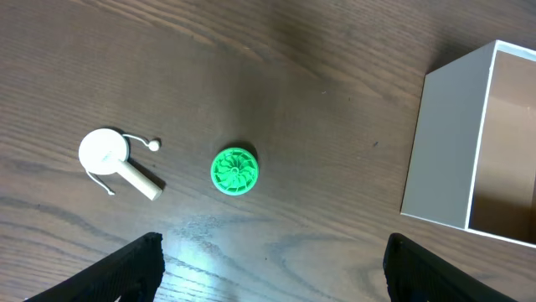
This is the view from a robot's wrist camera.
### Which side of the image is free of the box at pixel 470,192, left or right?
left

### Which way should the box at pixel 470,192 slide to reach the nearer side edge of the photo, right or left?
right

